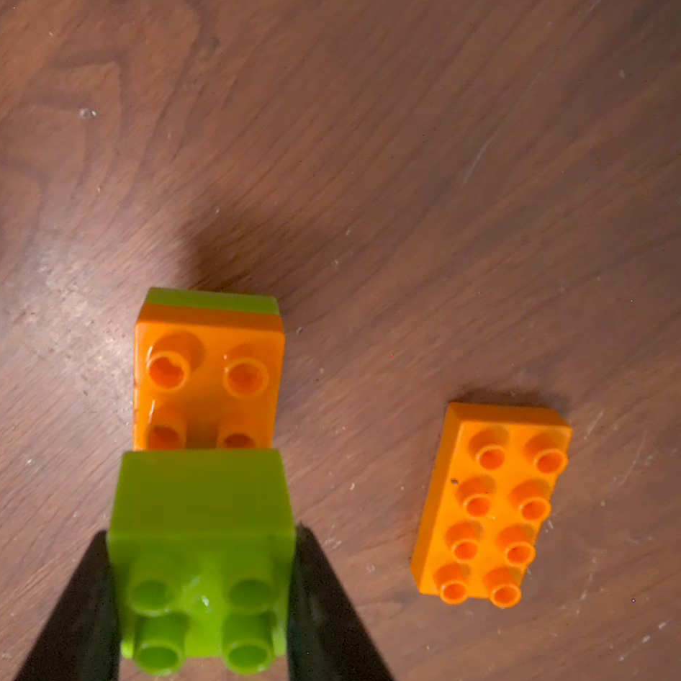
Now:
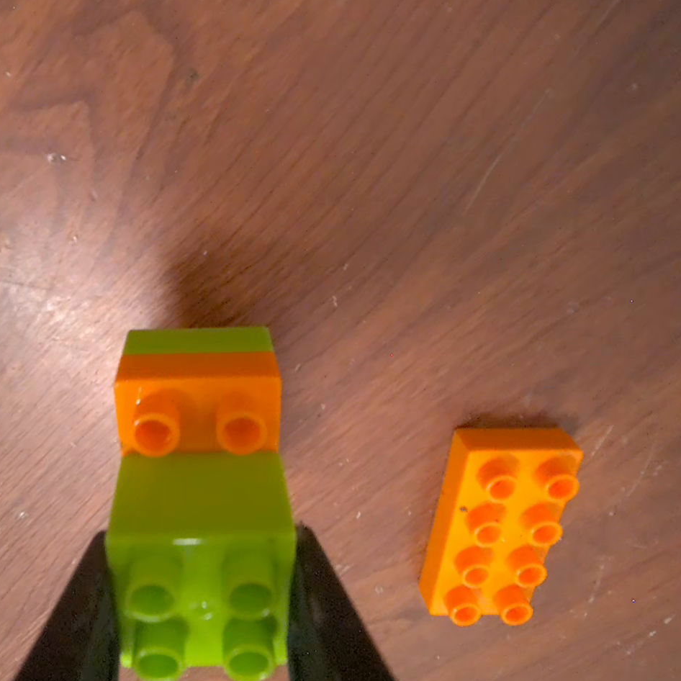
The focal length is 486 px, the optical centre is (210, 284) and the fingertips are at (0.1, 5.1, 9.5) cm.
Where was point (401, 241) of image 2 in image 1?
[398, 215]
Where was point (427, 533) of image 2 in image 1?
[419, 511]
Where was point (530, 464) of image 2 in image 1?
[521, 438]
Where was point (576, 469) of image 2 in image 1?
[566, 448]
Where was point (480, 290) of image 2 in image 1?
[474, 263]
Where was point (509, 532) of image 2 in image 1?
[499, 509]
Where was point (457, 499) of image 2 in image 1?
[448, 470]
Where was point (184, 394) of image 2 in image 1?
[195, 337]
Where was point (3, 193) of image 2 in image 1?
[37, 143]
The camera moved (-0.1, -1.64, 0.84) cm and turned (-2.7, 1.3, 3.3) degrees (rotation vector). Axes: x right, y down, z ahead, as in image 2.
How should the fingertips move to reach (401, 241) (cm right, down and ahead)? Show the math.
Match in image 1: (398, 215)
Lens distortion: small
With the camera's turn undone = (398, 215) rotated by (2.7, -1.3, -3.3) degrees = (382, 182)
Parallax in y = 182 - 241 = -59 px
Pixels from centre = 182 - 284 = -102 px
Depth = (focal length * move down - pixels from centre * move ahead) / parallax = (486 * (-1.64) - (-102) * 0.84) / (-59) = (-797.04 - (-85.68)) / (-59) = -711.36 / (-59) = 12.1 cm
Right of the camera = (x - centre x) * depth / focal length = (401 - 210) * 12.1 / 486 = 4.8 cm
Down from the camera = (y - centre y) * depth / focal length = (241 - 284) * 12.1 / 486 = -1.1 cm
Offset = (right, down, depth) - fingertips = (4.8, -1.1, 12.1) - (0.1, 5.1, 9.5) = (4.7, -6.2, 2.6) cm
Between the fingers? no
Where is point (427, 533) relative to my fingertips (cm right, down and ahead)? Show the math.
Match in image 1: (419, 511)
Lens distortion: small
With the camera's turn undone = (419, 511) rotated by (2.7, -1.3, -3.3) degrees = (414, 470)
Parallax in y = 470 - 533 = -63 px
Pixels from centre = 470 - 284 = 186 px
Depth = (focal length * move down - pixels from centre * move ahead) / parallax = (486 * (-1.64) - 186 * 0.84) / (-63) = (-797.04 - 156.24) / (-63) = -953.28 / (-63) = 15.1 cm
Right of the camera ≈ 6.8 cm
Down from the camera ≈ 7.3 cm
Offset = (right, down, depth) - fingertips = (6.8, 7.3, 15.1) - (0.1, 5.1, 9.5) = (6.7, 2.2, 5.6) cm
Between the fingers? no
